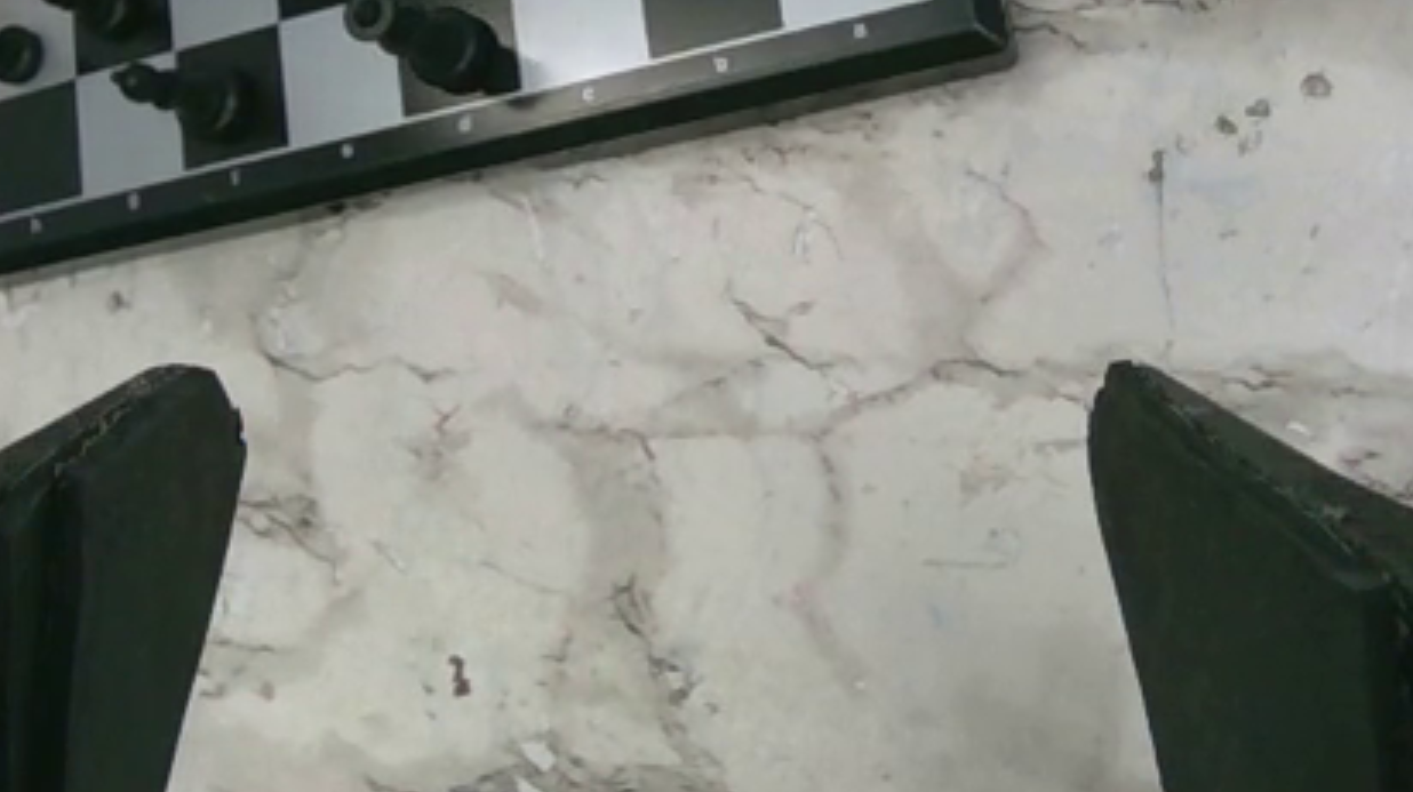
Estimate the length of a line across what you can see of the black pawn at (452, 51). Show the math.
True size ~ 4.1 cm
Edges: (343, 15), (516, 72)
Apparent size = sqrt((516 - 343)**2 + (72 - 15)**2) = 182 px
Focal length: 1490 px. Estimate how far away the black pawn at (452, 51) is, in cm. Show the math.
Depth = focal length * true size / apparent size = 1490 * 4.1 / 182 = 33.6 cm
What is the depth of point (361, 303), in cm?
36.9
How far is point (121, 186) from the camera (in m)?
0.377
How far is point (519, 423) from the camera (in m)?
0.351
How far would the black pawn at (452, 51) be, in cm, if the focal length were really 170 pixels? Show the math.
Depth = focal length * true size / apparent size = 170 * 4.1 / 182 = 3.8 cm
